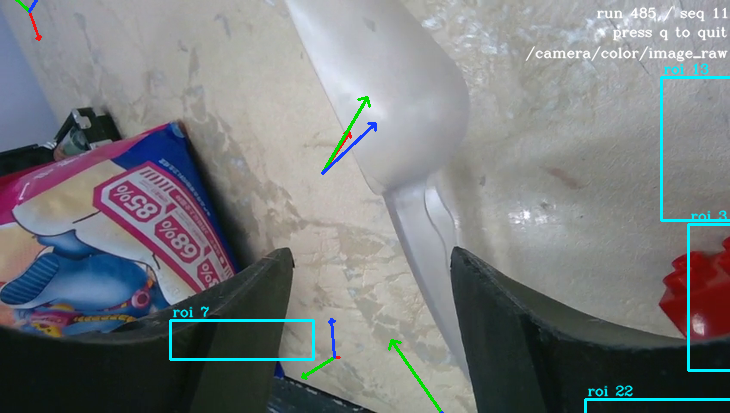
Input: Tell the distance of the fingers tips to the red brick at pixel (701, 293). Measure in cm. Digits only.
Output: 10.7
